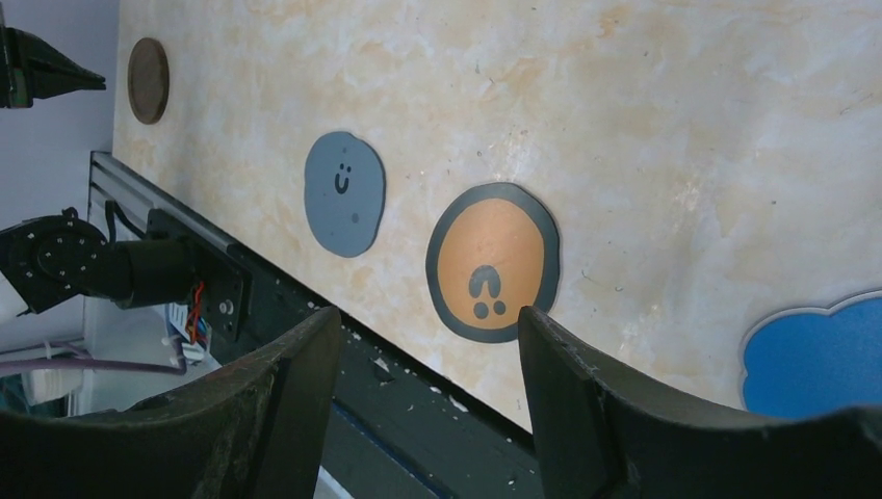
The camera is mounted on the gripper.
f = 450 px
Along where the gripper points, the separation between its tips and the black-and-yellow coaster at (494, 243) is 83 millimeters.
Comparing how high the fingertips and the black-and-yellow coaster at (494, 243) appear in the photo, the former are lower.
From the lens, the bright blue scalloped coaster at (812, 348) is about 168 millimeters away.
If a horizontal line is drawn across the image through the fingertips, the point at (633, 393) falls below it.
